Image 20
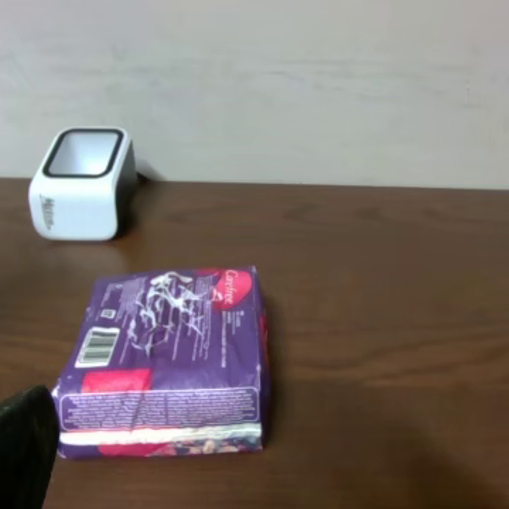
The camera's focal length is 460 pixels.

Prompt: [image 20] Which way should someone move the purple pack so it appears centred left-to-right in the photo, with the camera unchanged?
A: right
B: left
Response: A

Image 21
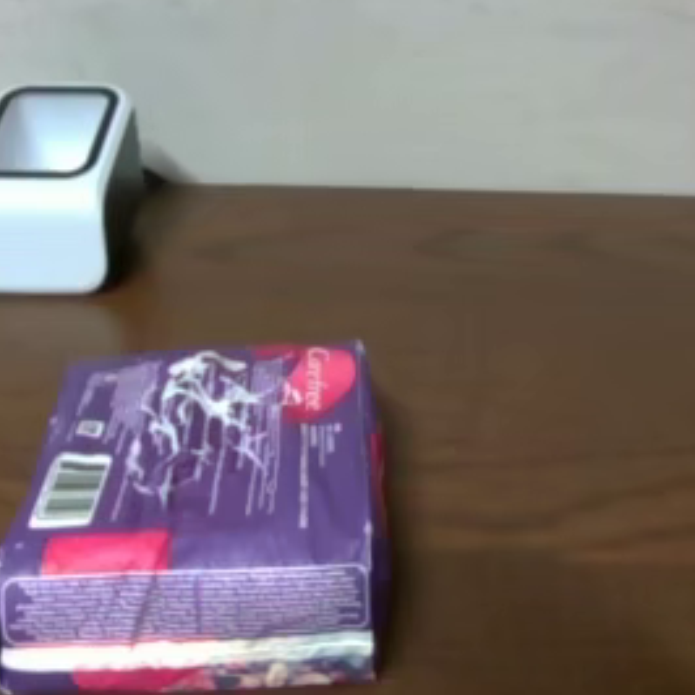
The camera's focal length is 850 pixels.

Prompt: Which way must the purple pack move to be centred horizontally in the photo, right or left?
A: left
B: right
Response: B

